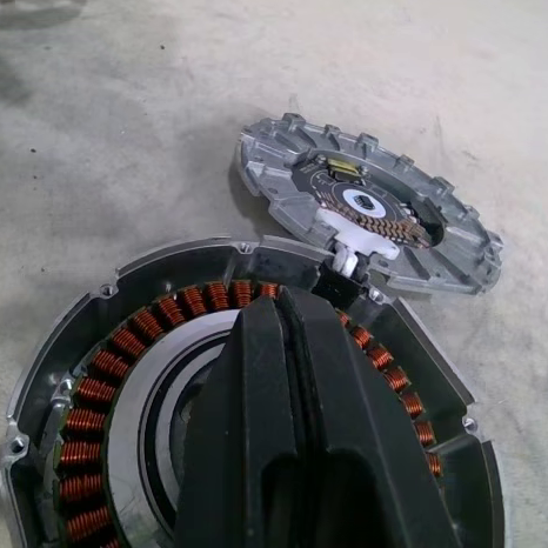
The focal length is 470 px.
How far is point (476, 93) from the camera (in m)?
0.235
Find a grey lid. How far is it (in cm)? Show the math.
Location: (356, 200)
Edge pixels: (241, 134), (492, 286)
Apparent size = sqrt((492 - 241)**2 + (286 - 134)**2) = 293 px
Real size ~ 9.0 cm
Depth = focal length * real size / apparent size = 470 * 9.0 / 293 = 14.4 cm
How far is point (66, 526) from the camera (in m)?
0.083
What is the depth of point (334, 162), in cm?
16.8
